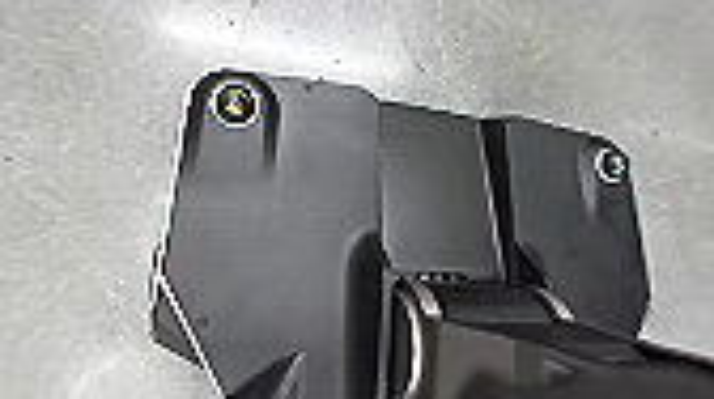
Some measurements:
Operator: How far is the spot at pixel (384, 112) from where the picture was taken in centimetres?
Robot: I'd say 54.4 cm.
Operator: How far from the camera would you say the spot at pixel (14, 248) is in centimetres?
Robot: The camera is 63.0 cm from the spot at pixel (14, 248).
Operator: Out of the spot at pixel (473, 311) and the spot at pixel (99, 324), which is closer in?
Robot: The spot at pixel (473, 311), I think.
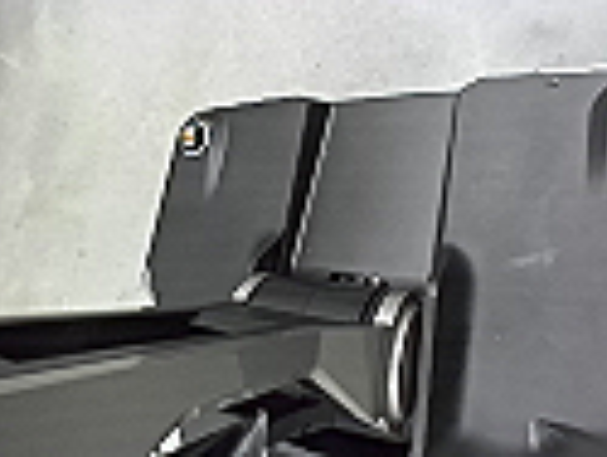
Operator: How far is the spot at pixel (594, 26) from where the picture was taken in centimetres?
Robot: I'd say 64.4 cm.
Operator: How far from the camera would you say the spot at pixel (143, 371) is in centimetres?
Robot: The camera is 18.3 cm from the spot at pixel (143, 371).
Operator: Out of the spot at pixel (41, 303) and the spot at pixel (352, 21), which is closer in?
Robot: The spot at pixel (352, 21), I think.
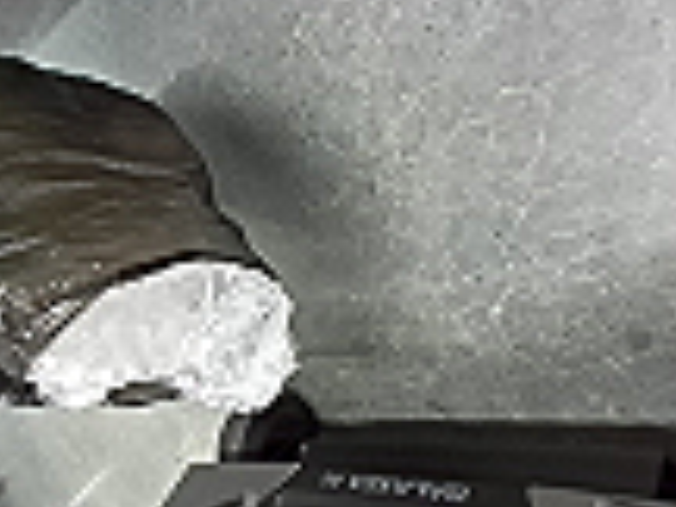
Operator: How far is the spot at pixel (635, 159) from where the picture was taken in centimetres?
Robot: I'd say 41.3 cm.
Operator: How far from the camera would you say the spot at pixel (71, 147) is in centimetres?
Robot: The camera is 42.2 cm from the spot at pixel (71, 147).
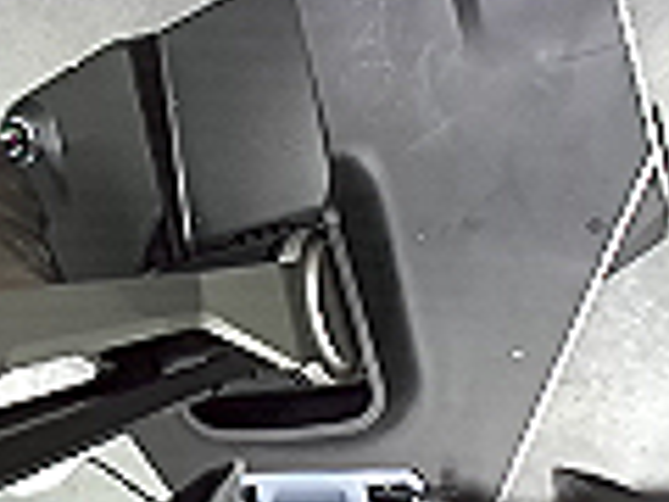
Operator: How far is the spot at pixel (309, 443) from where the picture was taken in centimetres?
Robot: I'd say 43.0 cm.
Operator: How far from the camera would you say the spot at pixel (487, 460) is in centimetres?
Robot: The camera is 38.6 cm from the spot at pixel (487, 460).
